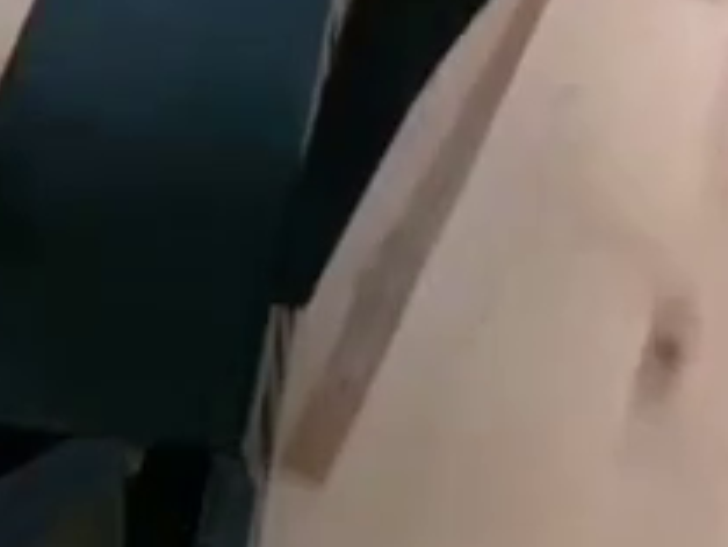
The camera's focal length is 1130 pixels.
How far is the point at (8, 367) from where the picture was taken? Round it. Roughly 14cm from the viewpoint.
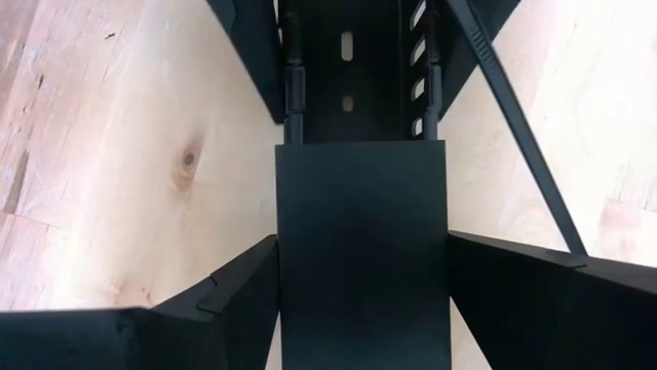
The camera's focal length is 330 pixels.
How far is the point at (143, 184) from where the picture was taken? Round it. Roughly 14cm from the viewpoint.
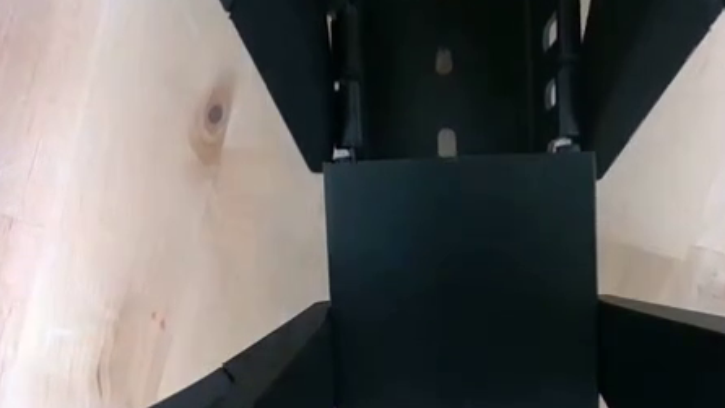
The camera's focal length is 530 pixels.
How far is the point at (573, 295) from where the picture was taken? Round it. Roughly 9cm from the viewpoint.
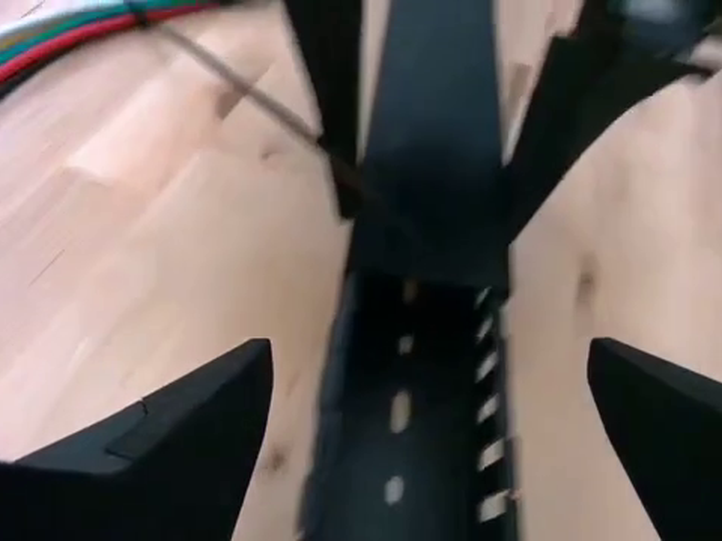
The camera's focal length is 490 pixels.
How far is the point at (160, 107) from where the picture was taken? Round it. Roughly 24cm from the viewpoint.
